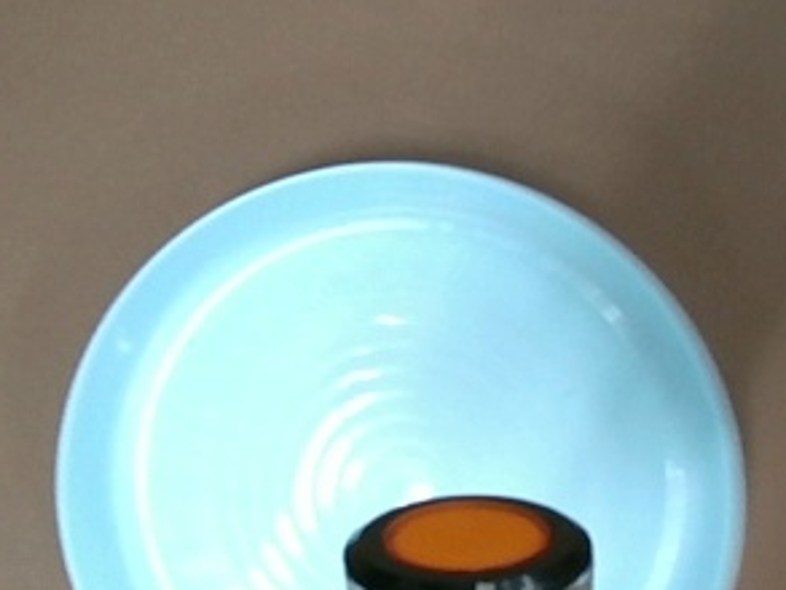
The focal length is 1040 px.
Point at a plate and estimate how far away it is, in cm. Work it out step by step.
Location: (368, 339)
Edge pixels: (61, 519), (731, 414)
Size in pixels = sqrt((731 - 61)^2 + (519 - 414)^2) = 678 px
Physical size ≈ 18.3 cm
Distance from the camera = focal length * physical size / size in pixels = 1040 * 18.3 / 678 = 28.1 cm
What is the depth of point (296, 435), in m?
0.287
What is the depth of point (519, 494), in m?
0.291
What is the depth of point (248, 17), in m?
0.275
